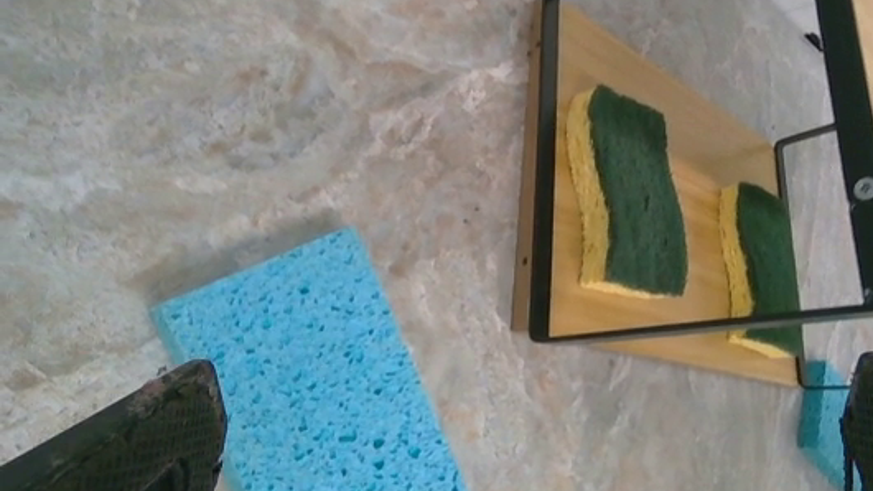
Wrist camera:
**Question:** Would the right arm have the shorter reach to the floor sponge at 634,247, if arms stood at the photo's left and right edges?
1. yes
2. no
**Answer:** 1

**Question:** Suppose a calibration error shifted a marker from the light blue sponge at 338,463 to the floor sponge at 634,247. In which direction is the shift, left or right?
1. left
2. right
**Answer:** 2

